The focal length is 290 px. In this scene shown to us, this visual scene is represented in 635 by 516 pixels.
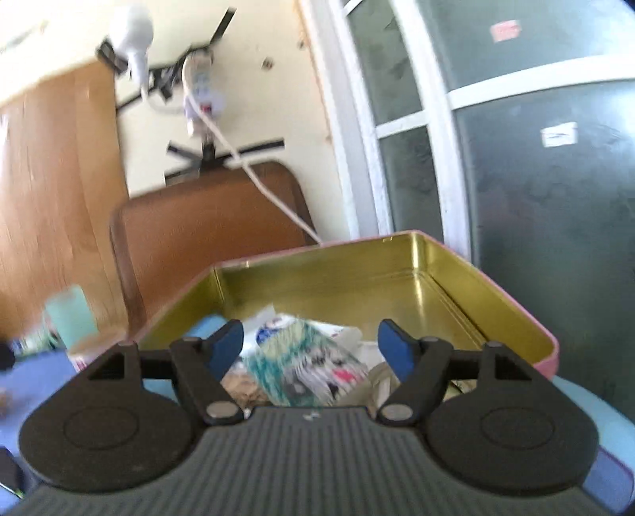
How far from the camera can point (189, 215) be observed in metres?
0.495

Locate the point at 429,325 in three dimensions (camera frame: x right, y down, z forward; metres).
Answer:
(0.128, 0.075, 0.291)

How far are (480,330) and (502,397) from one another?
0.218 metres

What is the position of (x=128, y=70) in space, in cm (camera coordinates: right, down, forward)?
(-36.4, -37.2, 42.7)

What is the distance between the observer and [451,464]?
38 millimetres

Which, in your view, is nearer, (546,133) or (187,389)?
(187,389)

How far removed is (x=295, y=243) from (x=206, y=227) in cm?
17.0

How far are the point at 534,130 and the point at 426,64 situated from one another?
0.552ft

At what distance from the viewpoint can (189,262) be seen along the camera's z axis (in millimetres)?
499

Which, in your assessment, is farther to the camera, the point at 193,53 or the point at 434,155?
the point at 193,53

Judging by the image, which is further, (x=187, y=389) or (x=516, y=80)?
(x=516, y=80)

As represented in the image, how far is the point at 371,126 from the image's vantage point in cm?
53.7

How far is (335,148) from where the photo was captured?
0.599 meters

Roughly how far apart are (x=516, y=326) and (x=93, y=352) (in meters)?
0.398

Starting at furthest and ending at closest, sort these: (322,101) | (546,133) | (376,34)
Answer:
(322,101) > (376,34) > (546,133)

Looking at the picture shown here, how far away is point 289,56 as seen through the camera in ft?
1.779

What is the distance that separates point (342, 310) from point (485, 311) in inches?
7.62

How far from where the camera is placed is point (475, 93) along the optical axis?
10.51 inches

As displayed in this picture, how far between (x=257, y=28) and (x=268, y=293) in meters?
0.562

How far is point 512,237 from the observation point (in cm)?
28.7

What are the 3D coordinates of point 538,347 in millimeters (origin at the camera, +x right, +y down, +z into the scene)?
(141, 57, 135)

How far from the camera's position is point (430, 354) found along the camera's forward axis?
85 mm

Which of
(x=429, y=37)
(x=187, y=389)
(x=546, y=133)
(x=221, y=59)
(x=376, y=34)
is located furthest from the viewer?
(x=221, y=59)
